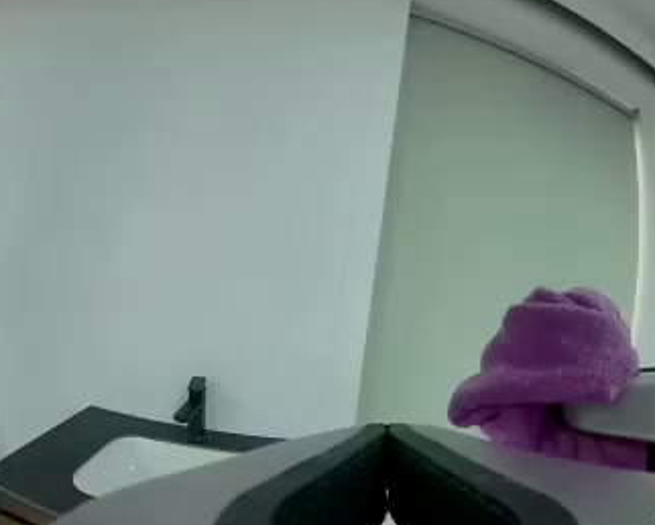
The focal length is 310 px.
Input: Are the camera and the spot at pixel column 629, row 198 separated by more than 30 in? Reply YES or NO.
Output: YES.
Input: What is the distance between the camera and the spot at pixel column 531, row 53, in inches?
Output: Depth: 54.4 in.
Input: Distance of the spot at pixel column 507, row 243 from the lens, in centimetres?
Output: 126.6 cm, roughly.
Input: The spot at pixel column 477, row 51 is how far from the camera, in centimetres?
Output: Estimated at 135.3 cm.
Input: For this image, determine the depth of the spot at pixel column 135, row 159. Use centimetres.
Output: 99.2 cm or so.
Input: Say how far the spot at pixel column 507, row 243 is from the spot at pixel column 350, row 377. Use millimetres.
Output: Estimated: 941 mm.
